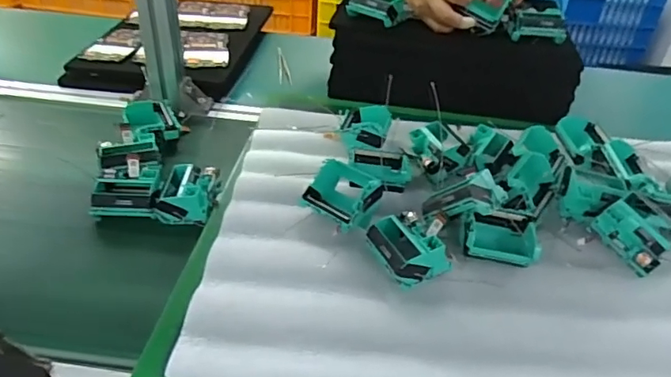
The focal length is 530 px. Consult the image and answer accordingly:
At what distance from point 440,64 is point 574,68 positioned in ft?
0.605

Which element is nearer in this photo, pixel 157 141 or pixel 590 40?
pixel 157 141

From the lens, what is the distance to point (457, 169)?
0.599m

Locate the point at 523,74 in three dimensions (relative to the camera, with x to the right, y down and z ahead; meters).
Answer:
(0.272, -0.165, 0.760)

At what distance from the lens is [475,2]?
0.751 m

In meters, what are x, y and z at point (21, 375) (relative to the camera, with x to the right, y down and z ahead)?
(-0.183, 0.109, 0.306)

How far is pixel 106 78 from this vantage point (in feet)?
2.632

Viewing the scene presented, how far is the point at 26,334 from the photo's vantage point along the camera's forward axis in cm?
41.4

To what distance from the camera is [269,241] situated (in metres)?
0.524

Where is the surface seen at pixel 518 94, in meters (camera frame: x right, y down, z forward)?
(0.266, -0.136, 0.762)

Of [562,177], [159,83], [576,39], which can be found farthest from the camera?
[576,39]

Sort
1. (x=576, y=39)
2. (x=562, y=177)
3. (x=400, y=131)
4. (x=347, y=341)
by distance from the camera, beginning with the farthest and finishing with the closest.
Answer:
(x=576, y=39)
(x=400, y=131)
(x=562, y=177)
(x=347, y=341)

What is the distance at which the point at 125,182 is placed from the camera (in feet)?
1.900

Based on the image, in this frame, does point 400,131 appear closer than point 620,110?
Yes

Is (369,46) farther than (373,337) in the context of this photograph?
Yes

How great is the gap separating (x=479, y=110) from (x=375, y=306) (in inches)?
16.70

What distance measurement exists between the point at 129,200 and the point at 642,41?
1506mm

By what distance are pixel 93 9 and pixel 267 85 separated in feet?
3.597

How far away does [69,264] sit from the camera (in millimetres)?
487

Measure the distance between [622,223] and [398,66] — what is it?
15.43 inches

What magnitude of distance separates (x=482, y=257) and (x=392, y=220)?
9.0 centimetres

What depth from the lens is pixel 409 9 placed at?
2.536 feet

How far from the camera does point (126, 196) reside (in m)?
0.566
